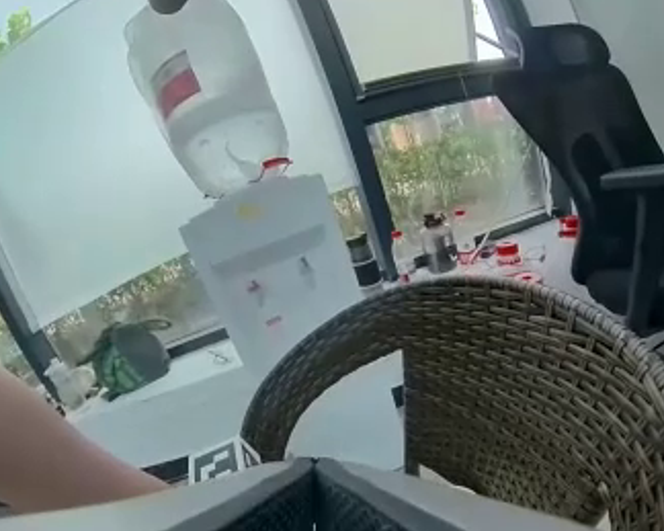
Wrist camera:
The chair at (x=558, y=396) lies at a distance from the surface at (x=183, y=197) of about 1.276 meters.
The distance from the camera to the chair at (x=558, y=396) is 0.201 meters.
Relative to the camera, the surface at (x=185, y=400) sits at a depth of 0.943 meters.
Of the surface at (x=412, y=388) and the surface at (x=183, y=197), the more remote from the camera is the surface at (x=183, y=197).
